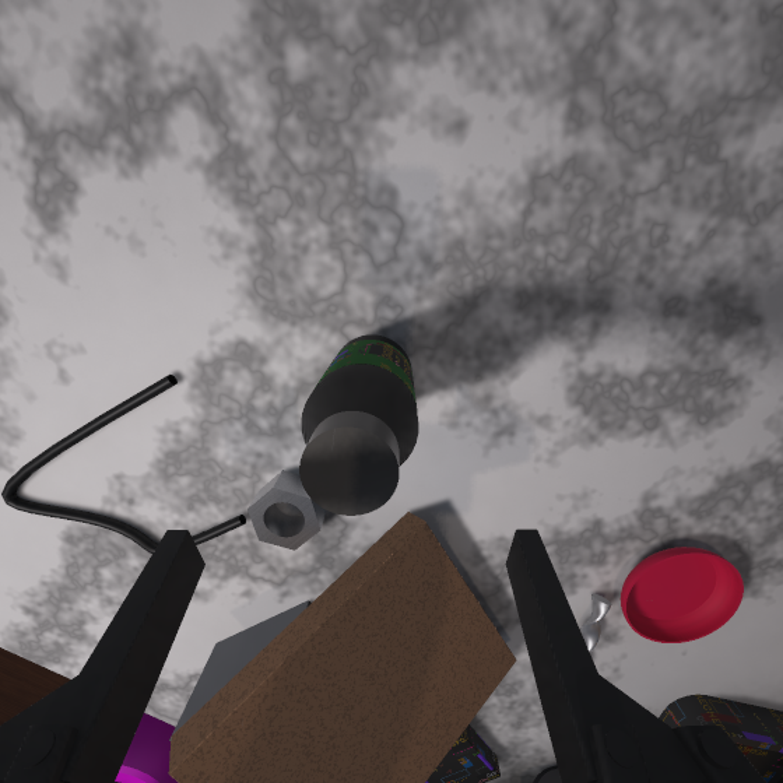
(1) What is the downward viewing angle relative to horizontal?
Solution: 72°
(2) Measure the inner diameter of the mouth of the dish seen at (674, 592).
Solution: 2.8 inches
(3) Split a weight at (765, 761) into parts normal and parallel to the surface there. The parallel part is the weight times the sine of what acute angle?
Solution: 0°
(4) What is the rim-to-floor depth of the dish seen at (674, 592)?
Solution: 0.5 inches
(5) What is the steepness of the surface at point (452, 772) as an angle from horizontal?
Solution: 0°
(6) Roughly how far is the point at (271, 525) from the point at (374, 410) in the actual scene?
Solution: 5.8 inches
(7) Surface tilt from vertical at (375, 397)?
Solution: 23°
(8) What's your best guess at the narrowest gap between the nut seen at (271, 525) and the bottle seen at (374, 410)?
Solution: 2.2 inches
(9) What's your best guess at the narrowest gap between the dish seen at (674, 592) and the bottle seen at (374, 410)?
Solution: 7.3 inches
